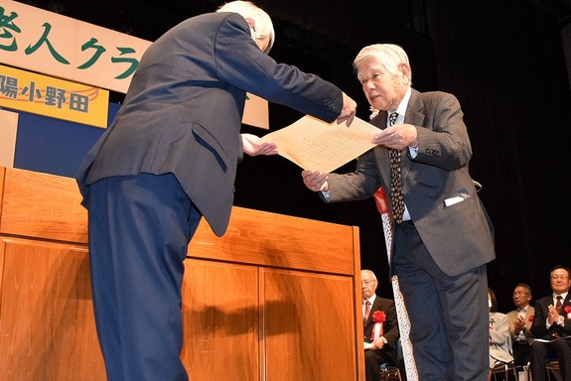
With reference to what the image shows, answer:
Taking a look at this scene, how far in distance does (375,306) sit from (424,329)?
3.80m

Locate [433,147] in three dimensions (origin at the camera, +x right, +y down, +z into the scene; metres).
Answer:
(0.44, -0.13, 2.12)

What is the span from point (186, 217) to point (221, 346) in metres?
0.96

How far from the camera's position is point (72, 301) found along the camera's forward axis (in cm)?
230

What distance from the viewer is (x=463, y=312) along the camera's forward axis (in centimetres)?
219

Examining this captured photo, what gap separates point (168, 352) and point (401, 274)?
3.38 feet

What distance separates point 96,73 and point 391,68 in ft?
13.0

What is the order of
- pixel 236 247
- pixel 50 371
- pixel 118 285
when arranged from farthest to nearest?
pixel 236 247 → pixel 50 371 → pixel 118 285

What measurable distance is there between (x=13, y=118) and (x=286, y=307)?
351 centimetres

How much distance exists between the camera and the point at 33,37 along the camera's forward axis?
18.4 ft

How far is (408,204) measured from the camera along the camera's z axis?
229cm

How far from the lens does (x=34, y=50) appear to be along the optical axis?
557 cm

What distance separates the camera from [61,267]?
2303 millimetres

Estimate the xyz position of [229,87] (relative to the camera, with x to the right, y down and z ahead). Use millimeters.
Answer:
(-138, -255, 1798)

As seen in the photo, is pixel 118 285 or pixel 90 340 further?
pixel 90 340

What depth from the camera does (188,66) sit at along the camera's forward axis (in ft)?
5.68

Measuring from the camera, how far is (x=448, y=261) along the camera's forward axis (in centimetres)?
218

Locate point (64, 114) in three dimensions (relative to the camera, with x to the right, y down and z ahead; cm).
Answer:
(-172, -59, 566)

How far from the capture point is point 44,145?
5547 mm

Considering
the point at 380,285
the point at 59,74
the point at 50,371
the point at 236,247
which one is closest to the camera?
the point at 50,371

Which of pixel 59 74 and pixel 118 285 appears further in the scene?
pixel 59 74

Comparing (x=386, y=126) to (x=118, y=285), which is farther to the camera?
(x=386, y=126)

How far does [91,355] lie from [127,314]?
2.67ft
